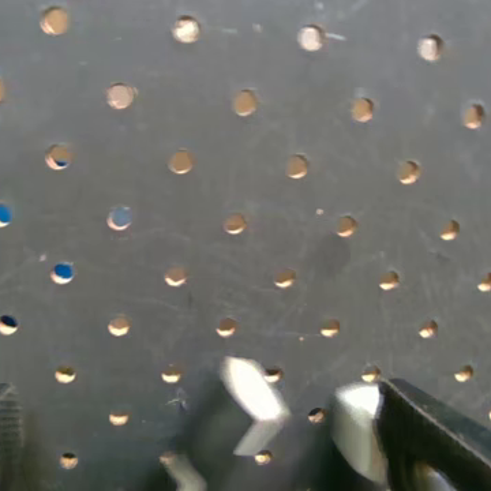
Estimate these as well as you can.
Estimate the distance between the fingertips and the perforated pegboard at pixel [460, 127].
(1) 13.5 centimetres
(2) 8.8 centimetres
(2)

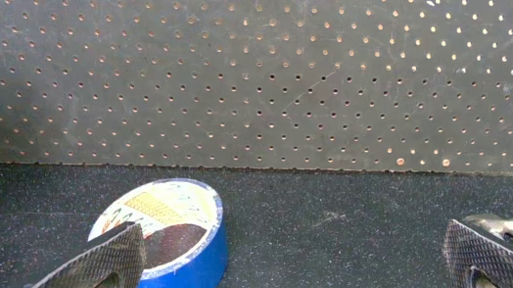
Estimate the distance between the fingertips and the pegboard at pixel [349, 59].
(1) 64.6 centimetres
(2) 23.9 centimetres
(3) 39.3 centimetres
(2)

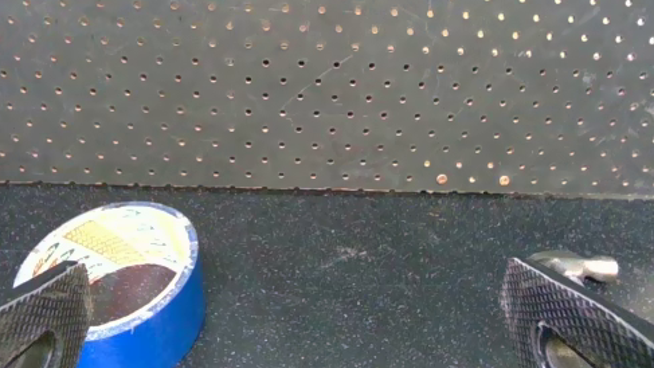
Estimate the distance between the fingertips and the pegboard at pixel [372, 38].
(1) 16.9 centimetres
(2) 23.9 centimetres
(2)

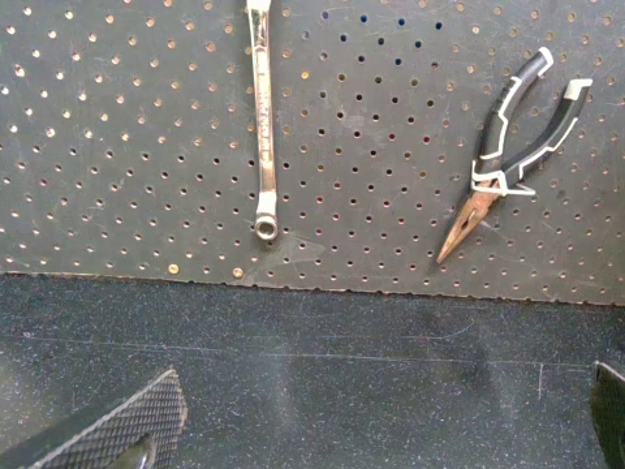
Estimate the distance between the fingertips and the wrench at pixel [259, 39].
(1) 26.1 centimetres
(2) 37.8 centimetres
(1)

